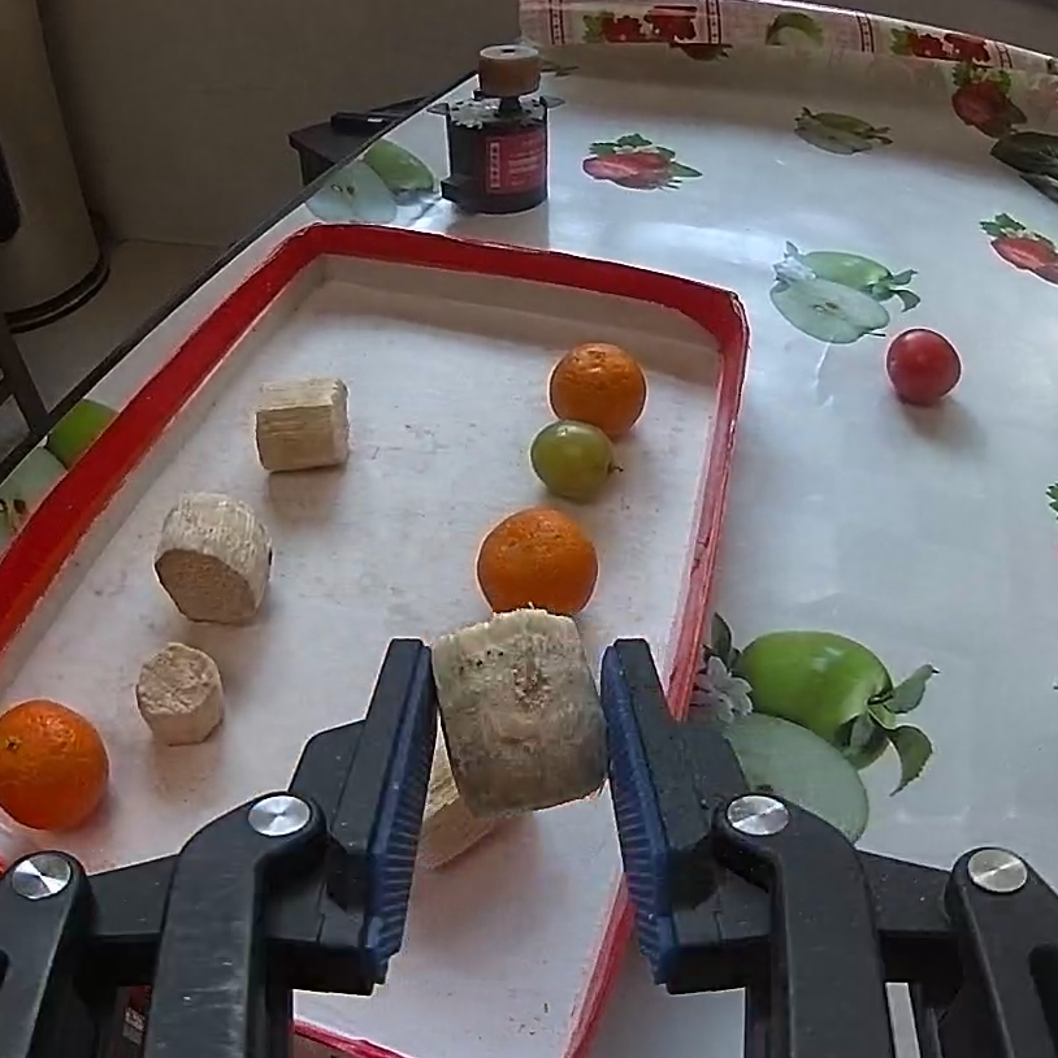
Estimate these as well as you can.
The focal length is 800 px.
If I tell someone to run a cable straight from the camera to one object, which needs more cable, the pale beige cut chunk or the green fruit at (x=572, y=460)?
The green fruit.

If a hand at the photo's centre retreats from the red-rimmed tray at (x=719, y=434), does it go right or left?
Left.

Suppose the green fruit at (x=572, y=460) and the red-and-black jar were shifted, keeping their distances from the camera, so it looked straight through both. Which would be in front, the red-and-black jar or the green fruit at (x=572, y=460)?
The green fruit.

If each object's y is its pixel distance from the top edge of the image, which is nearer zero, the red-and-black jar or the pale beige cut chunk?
The red-and-black jar.

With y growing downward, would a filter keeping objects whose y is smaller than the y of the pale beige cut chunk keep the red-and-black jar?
Yes.

